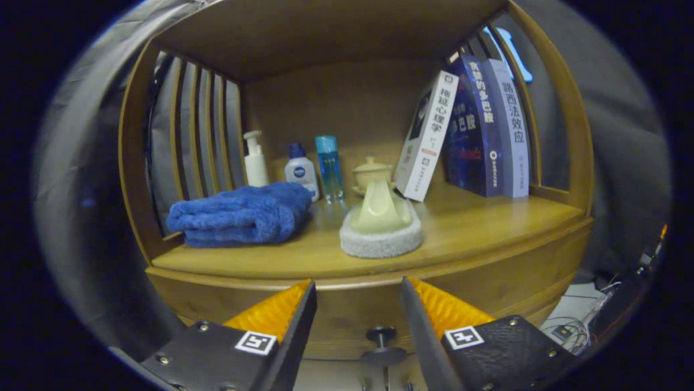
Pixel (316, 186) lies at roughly 445 millimetres from the camera.
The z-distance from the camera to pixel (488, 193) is 284 millimetres.
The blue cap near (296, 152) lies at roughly 428 millimetres from the camera.
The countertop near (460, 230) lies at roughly 193 millimetres from the camera.
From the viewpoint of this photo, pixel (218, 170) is 370 millimetres away.
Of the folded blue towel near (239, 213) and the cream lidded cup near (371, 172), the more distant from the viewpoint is the cream lidded cup.
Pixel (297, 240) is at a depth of 234 millimetres.
